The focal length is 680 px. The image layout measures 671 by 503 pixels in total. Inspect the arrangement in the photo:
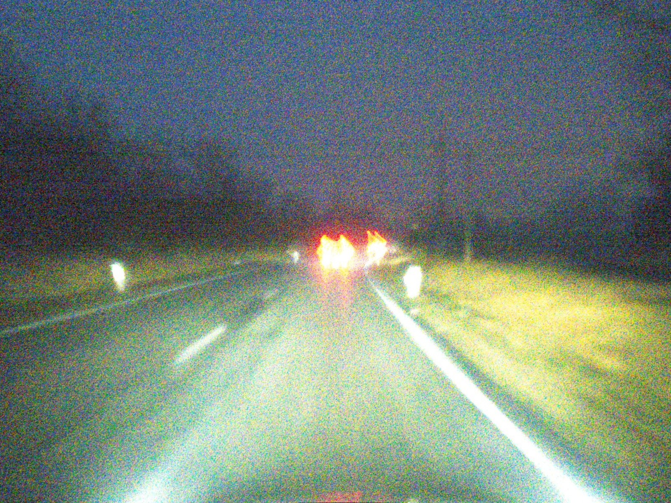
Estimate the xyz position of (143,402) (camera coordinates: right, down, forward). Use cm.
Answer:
(-192, 144, 681)

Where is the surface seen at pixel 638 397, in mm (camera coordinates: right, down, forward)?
(3299, 1519, 7360)

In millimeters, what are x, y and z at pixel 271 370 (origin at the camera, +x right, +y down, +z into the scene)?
(-798, 1420, 8461)

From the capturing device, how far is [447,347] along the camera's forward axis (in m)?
10.4

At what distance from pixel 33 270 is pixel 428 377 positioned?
64.3 feet

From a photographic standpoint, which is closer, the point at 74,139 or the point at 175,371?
the point at 175,371

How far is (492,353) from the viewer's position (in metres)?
9.78

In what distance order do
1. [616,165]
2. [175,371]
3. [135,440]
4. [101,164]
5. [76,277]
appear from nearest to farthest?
[135,440] < [175,371] < [76,277] < [616,165] < [101,164]

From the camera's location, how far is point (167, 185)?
154ft

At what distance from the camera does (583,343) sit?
1090 cm

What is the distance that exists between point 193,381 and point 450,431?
3.27 metres

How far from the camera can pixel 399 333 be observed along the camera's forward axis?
40.7 feet

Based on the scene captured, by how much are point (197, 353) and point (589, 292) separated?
29.4 feet

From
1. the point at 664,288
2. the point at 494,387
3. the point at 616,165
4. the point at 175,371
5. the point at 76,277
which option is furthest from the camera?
the point at 616,165

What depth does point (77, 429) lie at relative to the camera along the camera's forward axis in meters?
5.73

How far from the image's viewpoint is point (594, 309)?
501 inches

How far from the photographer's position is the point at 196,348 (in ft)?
33.8

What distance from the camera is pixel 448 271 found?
31.6 metres

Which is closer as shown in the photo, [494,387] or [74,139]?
[494,387]

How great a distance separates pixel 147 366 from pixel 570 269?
54.3 feet

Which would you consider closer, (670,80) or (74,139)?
(670,80)

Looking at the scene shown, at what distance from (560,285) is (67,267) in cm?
1807

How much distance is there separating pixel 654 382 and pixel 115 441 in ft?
20.6
